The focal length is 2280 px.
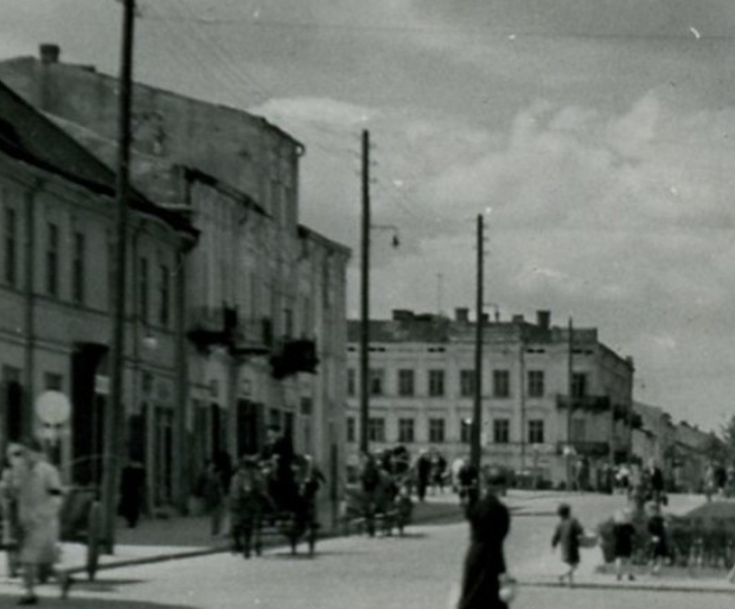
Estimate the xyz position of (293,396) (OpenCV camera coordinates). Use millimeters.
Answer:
(-2163, 2668, 66192)

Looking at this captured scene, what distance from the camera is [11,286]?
40.7 meters

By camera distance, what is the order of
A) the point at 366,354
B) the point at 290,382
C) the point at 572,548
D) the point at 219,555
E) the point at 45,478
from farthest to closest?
the point at 290,382, the point at 366,354, the point at 219,555, the point at 572,548, the point at 45,478

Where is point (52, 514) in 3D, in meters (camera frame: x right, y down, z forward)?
(-3.18, 2.12, 22.93)

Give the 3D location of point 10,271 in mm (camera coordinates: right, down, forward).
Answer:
(-6389, -598, 40699)

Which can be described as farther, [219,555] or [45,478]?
[219,555]

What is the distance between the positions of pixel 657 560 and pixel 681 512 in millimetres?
34034

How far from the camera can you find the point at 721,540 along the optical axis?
3092 cm

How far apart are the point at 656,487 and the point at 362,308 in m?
10.4

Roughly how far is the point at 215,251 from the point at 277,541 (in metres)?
17.4

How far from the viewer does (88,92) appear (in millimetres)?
58366

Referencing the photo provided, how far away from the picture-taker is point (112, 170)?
53058 millimetres

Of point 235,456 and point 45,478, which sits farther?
point 235,456

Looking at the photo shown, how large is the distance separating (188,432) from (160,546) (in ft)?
62.3

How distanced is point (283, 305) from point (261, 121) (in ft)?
17.9

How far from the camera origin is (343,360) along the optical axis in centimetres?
7295

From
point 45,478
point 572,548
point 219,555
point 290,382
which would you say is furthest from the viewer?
point 290,382

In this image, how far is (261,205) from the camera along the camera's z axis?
2440 inches

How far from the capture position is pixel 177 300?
53605mm

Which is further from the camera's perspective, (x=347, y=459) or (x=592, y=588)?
(x=347, y=459)

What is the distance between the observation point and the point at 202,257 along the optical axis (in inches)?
2160

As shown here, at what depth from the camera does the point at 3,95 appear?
47711mm

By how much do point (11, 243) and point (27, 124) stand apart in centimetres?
735
